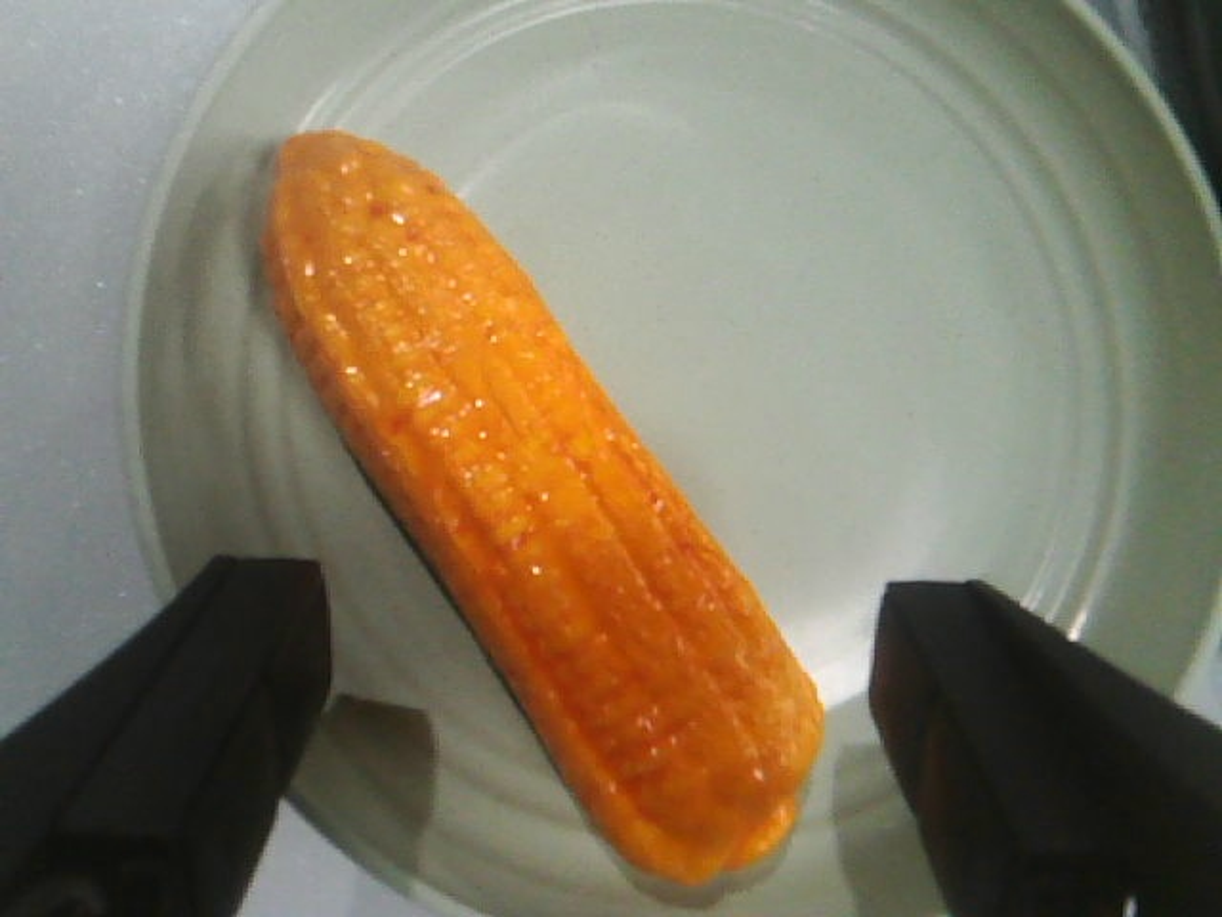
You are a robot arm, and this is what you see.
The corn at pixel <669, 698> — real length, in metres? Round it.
I'd say 0.13 m.
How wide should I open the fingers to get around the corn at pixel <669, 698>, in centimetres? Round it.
About 4 cm, judging by the image.
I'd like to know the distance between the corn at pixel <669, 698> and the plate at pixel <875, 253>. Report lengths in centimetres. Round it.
They're about 10 cm apart.
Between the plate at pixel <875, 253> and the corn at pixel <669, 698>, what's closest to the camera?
That's the corn.
